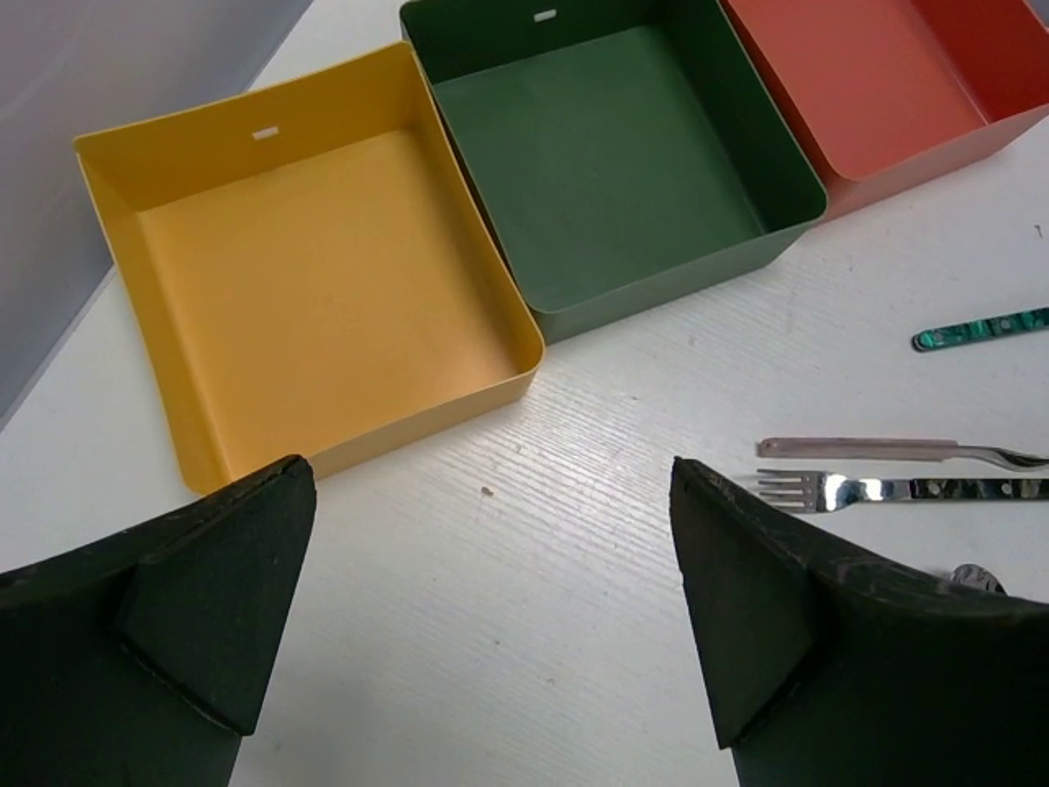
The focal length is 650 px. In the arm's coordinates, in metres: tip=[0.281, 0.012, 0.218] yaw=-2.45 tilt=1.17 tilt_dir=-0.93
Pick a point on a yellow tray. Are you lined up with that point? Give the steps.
Yellow tray: at (333, 312)
Spot straight below the gripper: (460, 539)
Gap right in the picture ≈ -0.077 m
Gap up in the picture ≈ 0.129 m
Picture right, in the arm's axes = (cos(yaw), sin(yaw)) = (cos(-2.45), sin(-2.45)) = (-0.770, -0.638)
Picture up, in the arm's axes = (-sin(yaw), cos(yaw)) = (0.638, -0.770)
Move = gap right × picture right + gap up × picture up = -0.077 × (-0.770, -0.638) + 0.129 × (0.638, -0.770) = (0.142, -0.050) m
Target = tip + move = (0.281, 0.012) + (0.142, -0.050) = (0.423, -0.038) m
Distance to move = √(0.142² + (-0.050)²) = 0.151 m
Lined up (within 0.02 m)? 0.151 ≥ 0.02, so no
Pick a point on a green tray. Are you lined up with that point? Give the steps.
Green tray: at (640, 171)
Spot straight below the gripper: (460, 539)
Gap right in the picture ≈ 0.109 m
Gap up in the picture ≈ 0.232 m
Picture right, in the arm's axes = (cos(yaw), sin(yaw)) = (cos(-2.45), sin(-2.45)) = (-0.770, -0.638)
Picture up, in the arm's axes = (-sin(yaw), cos(yaw)) = (0.638, -0.770)
Move = gap right × picture right + gap up × picture up = 0.109 × (-0.770, -0.638) + 0.232 × (0.638, -0.770) = (0.064, -0.248) m
Target = tip + move = (0.281, 0.012) + (0.064, -0.248) = (0.345, -0.236) m
Distance to move = √(0.064² + (-0.248)²) = 0.256 m
Lined up (within 0.02 m)? 0.256 ≥ 0.02, so no
